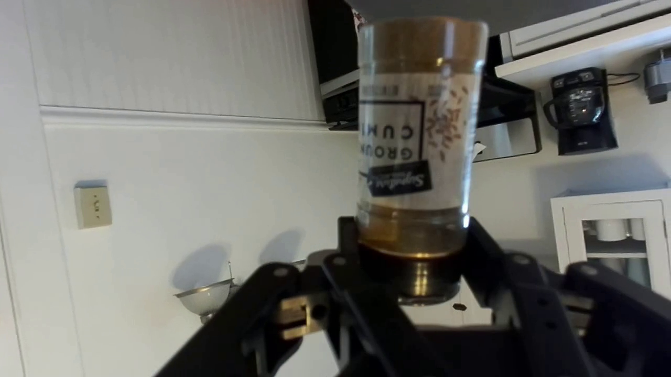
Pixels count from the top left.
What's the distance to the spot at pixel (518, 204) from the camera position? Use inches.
70.9 in

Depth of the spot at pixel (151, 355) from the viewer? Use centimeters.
122.0 cm

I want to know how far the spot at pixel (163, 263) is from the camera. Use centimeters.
127.6 cm

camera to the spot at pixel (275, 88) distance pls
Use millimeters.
1686 mm

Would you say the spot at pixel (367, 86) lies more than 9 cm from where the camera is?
yes

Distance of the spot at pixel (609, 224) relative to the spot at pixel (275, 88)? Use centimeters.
142.2 cm

